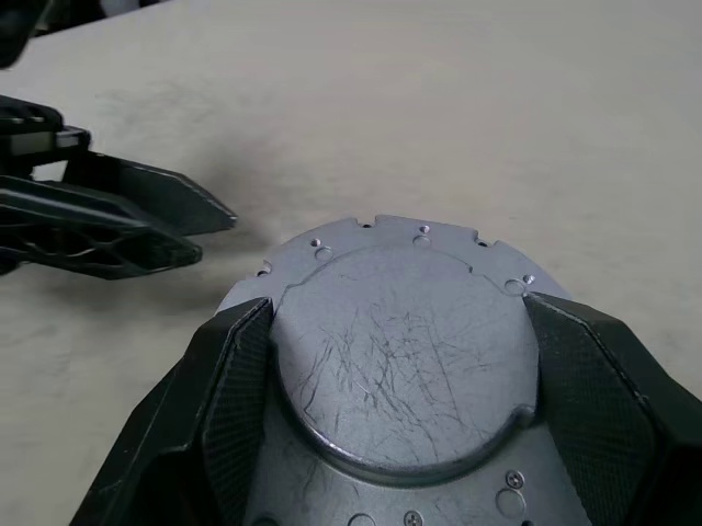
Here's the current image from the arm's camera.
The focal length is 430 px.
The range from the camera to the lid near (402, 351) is 0.091 m.
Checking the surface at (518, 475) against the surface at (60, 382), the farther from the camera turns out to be the surface at (60, 382).
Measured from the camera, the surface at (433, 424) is 0.080 m away.
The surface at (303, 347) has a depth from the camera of 0.093 m.
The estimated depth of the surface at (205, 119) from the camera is 0.302 m.
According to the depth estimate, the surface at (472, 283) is 0.103 m from the camera.
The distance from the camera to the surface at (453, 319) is 0.096 m.
